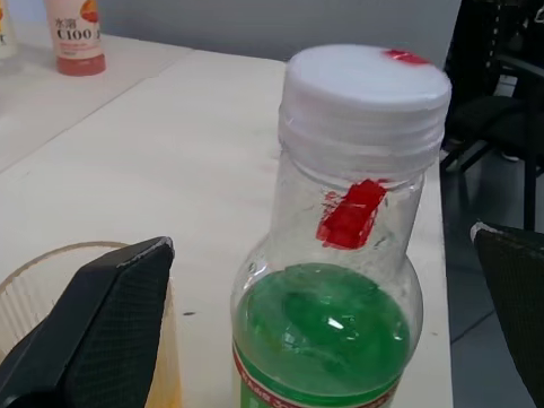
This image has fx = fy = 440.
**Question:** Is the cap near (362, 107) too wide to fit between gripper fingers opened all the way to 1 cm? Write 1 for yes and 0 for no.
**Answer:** 1

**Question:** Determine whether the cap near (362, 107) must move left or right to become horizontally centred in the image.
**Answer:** left

